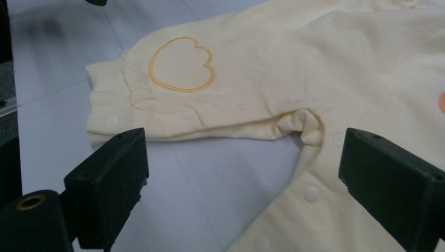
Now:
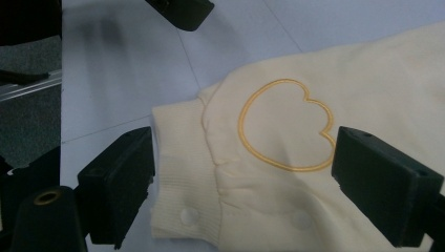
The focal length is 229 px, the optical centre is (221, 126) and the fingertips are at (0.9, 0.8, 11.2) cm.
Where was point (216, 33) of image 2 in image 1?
[139, 19]
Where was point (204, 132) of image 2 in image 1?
[123, 74]
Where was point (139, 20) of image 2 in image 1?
[76, 18]
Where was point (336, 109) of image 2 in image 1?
[215, 50]
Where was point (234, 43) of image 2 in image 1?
[152, 24]
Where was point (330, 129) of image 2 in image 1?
[210, 62]
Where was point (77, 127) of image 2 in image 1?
[29, 95]
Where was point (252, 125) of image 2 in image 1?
[158, 67]
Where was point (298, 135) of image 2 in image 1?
[189, 69]
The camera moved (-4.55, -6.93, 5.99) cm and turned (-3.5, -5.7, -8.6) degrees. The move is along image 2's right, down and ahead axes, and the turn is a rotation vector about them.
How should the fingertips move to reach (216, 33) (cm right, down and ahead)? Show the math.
Same point in image 1: (139, 19)
Lens distortion: small
Corrected for the turn = (139, 19) rotated by (3.5, 5.7, 8.6) degrees = (179, -5)
Shift in y = -5 − 33 = -38 px
Pixels from centre = -5 − 126 = -131 px
Depth = (focal length × move down − pixels from centre × move ahead) ÷ shift = (229 × (-6.93) − (-131) × 5.99) ÷ (-38) = (-1586.97 − (-784.69)) ÷ (-38) = -802.28 ÷ (-38) = 21.1 cm
Right of the camera = (x − centre x) × depth ÷ focal length = (216 − 221) × 21.1 ÷ 229 = -0.5 cm
Down from the camera = (y − centre y) × depth ÷ focal length = (33 − 126) × 21.1 ÷ 229 = -8.6 cm
Offset = (right, down, depth) − fingertips = (-0.5, -8.6, 21.1) − (0.9, 0.8, 11.2) = (-1.4, -9.4, 9.9) cm
Is that point where the fingertips would close? no
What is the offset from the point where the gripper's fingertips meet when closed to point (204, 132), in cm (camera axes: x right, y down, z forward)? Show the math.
Same point in image 1: (123, 74)
Lens distortion: small
Corrected for the turn = (123, 74) rotated by (3.5, 5.7, 8.6) degrees = (157, 49)
Shift in y = 49 − 132 = -83 px
Pixels from centre = 49 − 126 = -77 px
Depth = (focal length × move down − pixels from centre × move ahead) ÷ shift = (229 × (-6.93) − (-77) × 5.99) ÷ (-83) = (-1586.97 − (-461.23)) ÷ (-83) = -1125.74 ÷ (-83) = 13.6 cm
Right of the camera = (x − centre x) × depth ÷ focal length = (204 − 221) × 13.6 ÷ 229 = -1.0 cm
Down from the camera = (y − centre y) × depth ÷ focal length = (132 − 126) × 13.6 ÷ 229 = 0.4 cm
Offset = (right, down, depth) − fingertips = (-1.0, 0.4, 13.6) − (0.9, 0.8, 11.2) = (-1.9, -0.4, 2.4) cm
Is that point where the fingertips would close? no
